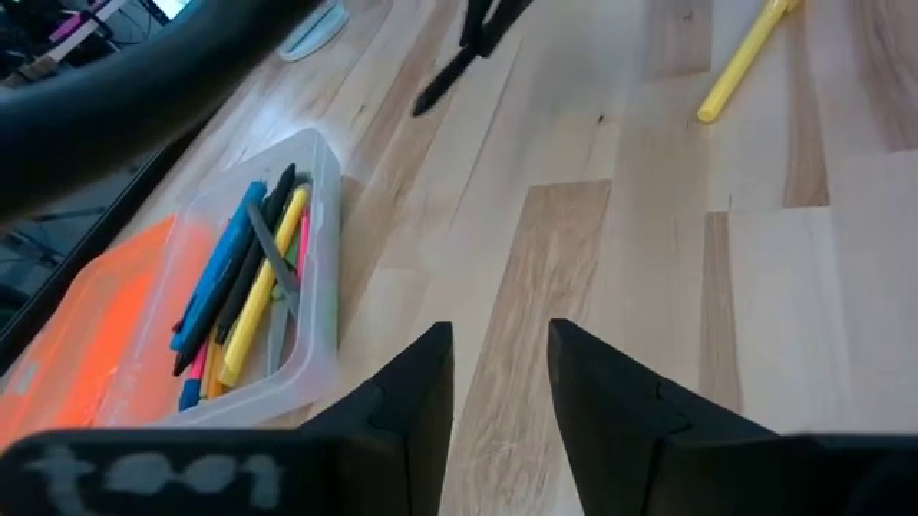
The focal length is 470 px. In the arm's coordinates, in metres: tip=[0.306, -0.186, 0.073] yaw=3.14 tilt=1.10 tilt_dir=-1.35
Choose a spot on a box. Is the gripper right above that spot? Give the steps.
Box: at (309, 308)
Where the gripper would land: (583, 455)
Offset right in the picture ~ -0.119 m
Offset up in the picture ~ 0.078 m
Picture right, in the arm's axes = (cos(yaw), sin(yaw)) = (cos(3.14), sin(3.14)) = (-1.000, 0.002)
Picture up, in the arm's axes = (-sin(yaw), cos(yaw)) = (-0.002, -1.000)
Move = offset right * picture right + offset up * picture up = -0.119 * (-1.000, 0.002) + 0.078 * (-0.002, -1.000) = (0.119, -0.078) m
Target = tip + move = (0.306, -0.186) + (0.119, -0.078) = (0.425, -0.264) m
Length of the move = sqrt(0.119**2 + (-0.078)**2) = 0.142 m
Lined up (within 0.02 m)? 0.142 >= 0.02, so no
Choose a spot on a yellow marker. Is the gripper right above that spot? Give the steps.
Yellow marker: at (746, 60)
Where the gripper would land: (583, 455)
Offset right in the picture ~ 0.119 m
Offset up in the picture ~ 0.178 m
Picture right, in the arm's axes = (cos(yaw), sin(yaw)) = (cos(3.14), sin(3.14)) = (-1.000, 0.002)
Picture up, in the arm's axes = (-sin(yaw), cos(yaw)) = (-0.002, -1.000)
Move = offset right * picture right + offset up * picture up = 0.119 * (-1.000, 0.002) + 0.178 * (-0.002, -1.000) = (-0.119, -0.178) m
Target = tip + move = (0.306, -0.186) + (-0.119, -0.178) = (0.187, -0.364) m
Length of the move = sqrt((-0.119)**2 + (-0.178)**2) = 0.214 m
Lined up (within 0.02 m)? 0.214 >= 0.02, so no
